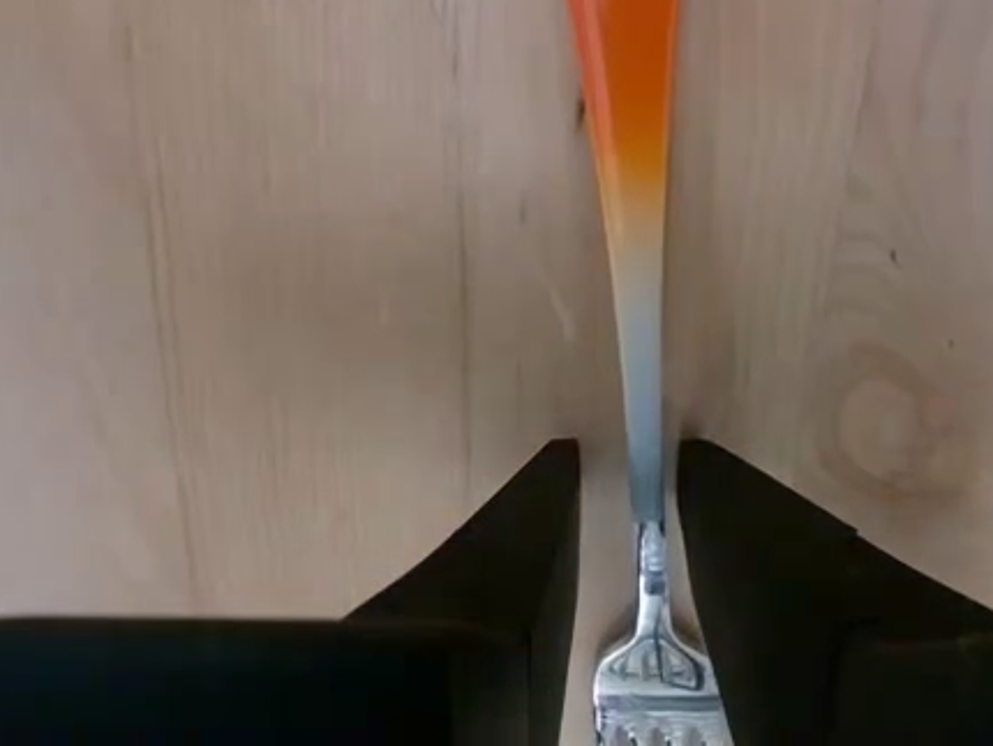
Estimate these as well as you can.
**What 3D move, in the hand's own frame, puts the fingertips on the orange-handled fork at (x=638, y=379)?**
Right by 0.1cm, up by 1.5cm, back by 0.3cm.

